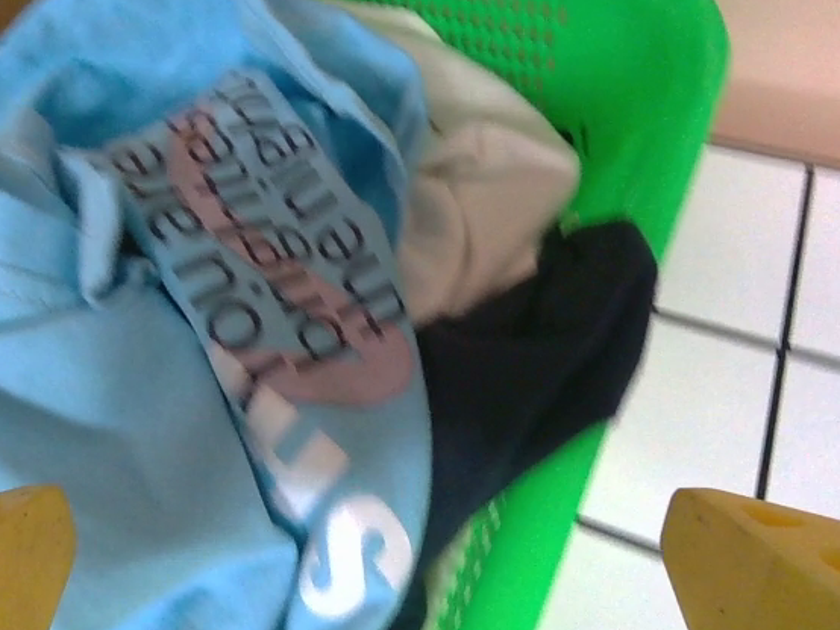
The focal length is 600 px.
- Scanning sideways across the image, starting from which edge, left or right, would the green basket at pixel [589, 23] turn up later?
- Left
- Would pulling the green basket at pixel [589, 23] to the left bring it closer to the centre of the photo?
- Yes
